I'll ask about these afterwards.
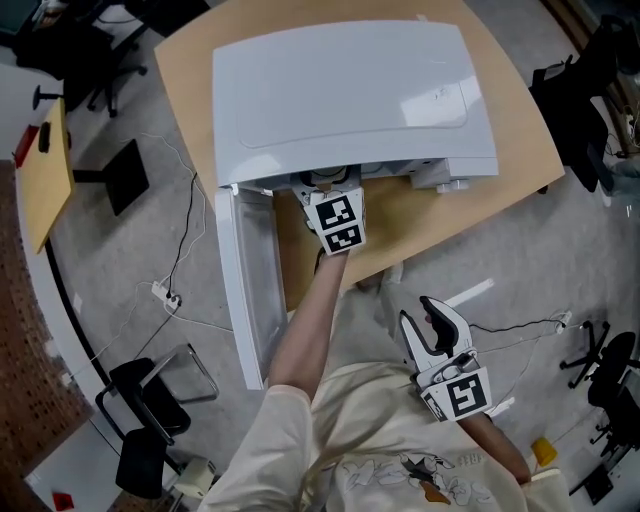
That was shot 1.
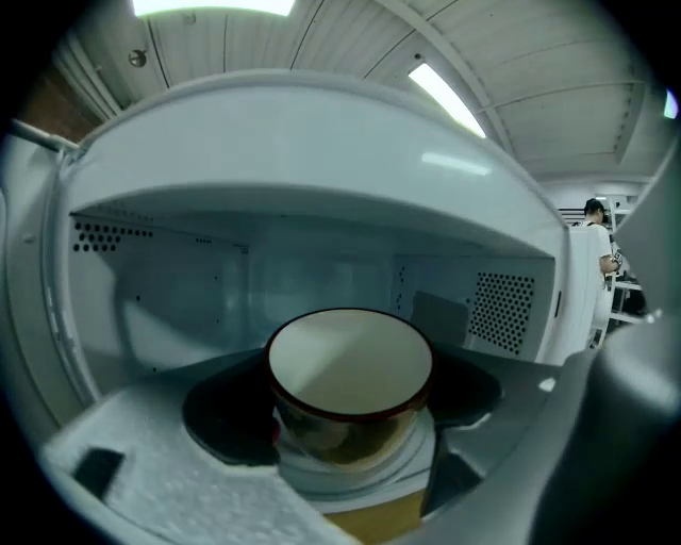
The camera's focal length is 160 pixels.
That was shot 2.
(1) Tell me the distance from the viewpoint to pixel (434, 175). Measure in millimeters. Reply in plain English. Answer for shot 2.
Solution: The depth is 36mm.
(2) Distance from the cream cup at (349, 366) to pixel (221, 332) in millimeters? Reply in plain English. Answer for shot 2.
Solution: Somewhere around 215mm.
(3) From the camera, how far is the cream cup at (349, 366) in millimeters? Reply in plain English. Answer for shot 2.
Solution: It's about 80mm away.
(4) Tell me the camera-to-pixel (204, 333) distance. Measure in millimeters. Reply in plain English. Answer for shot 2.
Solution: It's about 160mm away.
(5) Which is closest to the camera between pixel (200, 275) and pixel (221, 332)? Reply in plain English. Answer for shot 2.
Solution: The nearer one is pixel (200, 275).
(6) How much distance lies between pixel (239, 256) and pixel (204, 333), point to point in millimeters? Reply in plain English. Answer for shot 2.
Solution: Approximately 125mm.
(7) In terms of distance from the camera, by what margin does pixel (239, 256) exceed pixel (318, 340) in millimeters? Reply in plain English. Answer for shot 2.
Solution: I'd say 133mm.
